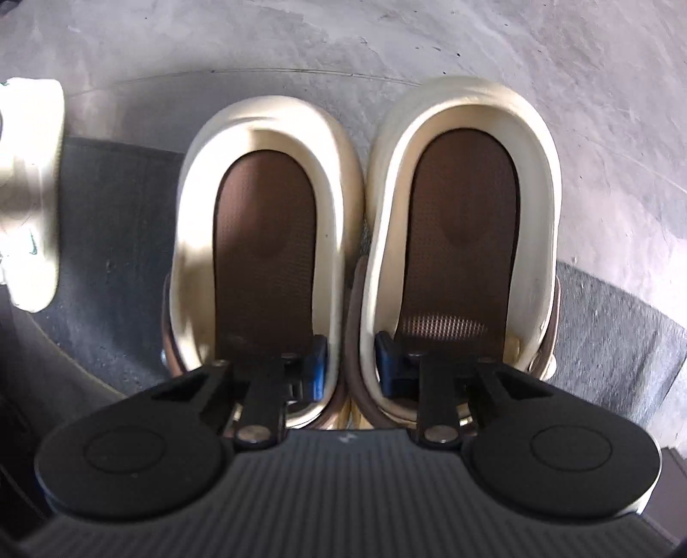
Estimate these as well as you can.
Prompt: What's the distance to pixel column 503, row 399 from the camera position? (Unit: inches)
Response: 2.6 in.

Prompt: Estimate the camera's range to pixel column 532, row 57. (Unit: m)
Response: 0.144 m.

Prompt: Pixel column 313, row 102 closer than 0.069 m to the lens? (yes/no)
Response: No.

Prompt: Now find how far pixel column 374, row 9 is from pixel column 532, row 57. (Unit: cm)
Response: 10.5 cm.

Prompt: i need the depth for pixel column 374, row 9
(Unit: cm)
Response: 14.7 cm.

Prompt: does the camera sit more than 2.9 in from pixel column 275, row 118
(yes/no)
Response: Yes.

